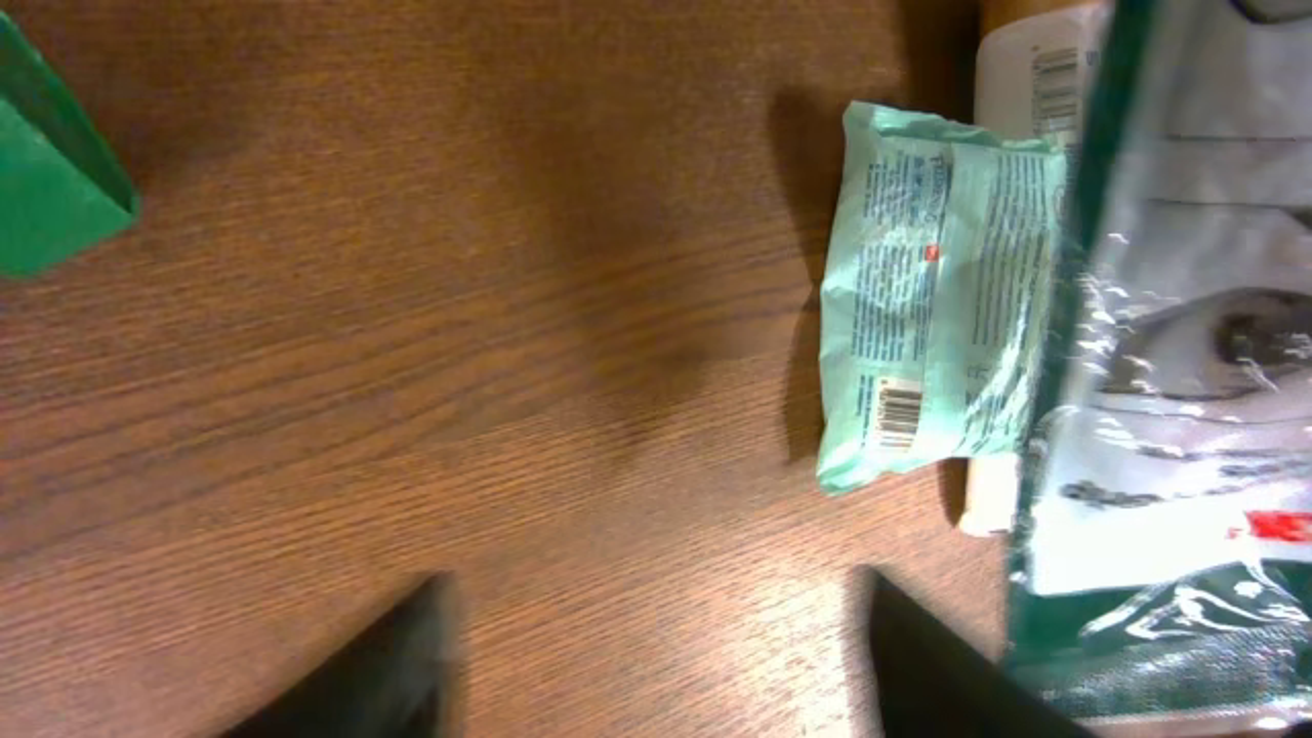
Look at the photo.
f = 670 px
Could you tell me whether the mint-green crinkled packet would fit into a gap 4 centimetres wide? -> nope
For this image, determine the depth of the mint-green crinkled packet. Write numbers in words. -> twenty-one centimetres
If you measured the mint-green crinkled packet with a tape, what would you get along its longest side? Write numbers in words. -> eleven centimetres
